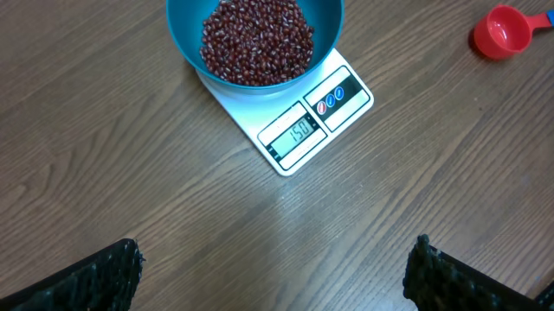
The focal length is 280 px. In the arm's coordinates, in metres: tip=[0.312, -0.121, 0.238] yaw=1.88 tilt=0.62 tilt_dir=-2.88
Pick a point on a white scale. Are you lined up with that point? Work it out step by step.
White scale: at (291, 120)
Spot straight below the gripper: (269, 217)
Offset right in the image ~ 0.024 m
Offset up in the image ~ 0.114 m
Image right, in the arm's axes = (cos(yaw), sin(yaw)) = (cos(1.88), sin(1.88)) = (-0.304, 0.953)
Image up, in the arm's axes = (-sin(yaw), cos(yaw)) = (-0.953, -0.304)
Move = offset right * image right + offset up * image up = 0.024 * (-0.304, 0.953) + 0.114 * (-0.953, -0.304) = (-0.116, -0.012) m
New position = tip + move = (0.312, -0.121) + (-0.116, -0.012) = (0.196, -0.133) m
Distance to move = sqrt((-0.116)**2 + (-0.012)**2) = 0.117 m
Lined up (within 0.02 m)? 0.117 >= 0.02, so no
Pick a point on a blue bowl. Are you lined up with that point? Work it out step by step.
Blue bowl: at (189, 12)
Spot straight below the gripper: (269, 217)
Offset right in the image ~ -0.089 m
Offset up in the image ~ 0.213 m
Image right, in the arm's axes = (cos(yaw), sin(yaw)) = (cos(1.88), sin(1.88)) = (-0.304, 0.953)
Image up, in the arm's axes = (-sin(yaw), cos(yaw)) = (-0.953, -0.304)
Move = offset right * image right + offset up * image up = -0.089 * (-0.304, 0.953) + 0.213 * (-0.953, -0.304) = (-0.176, -0.150) m
New position = tip + move = (0.312, -0.121) + (-0.176, -0.150) = (0.136, -0.271) m
Distance to move = sqrt((-0.176)**2 + (-0.150)**2) = 0.231 m
Lined up (within 0.02 m)? 0.231 >= 0.02, so no
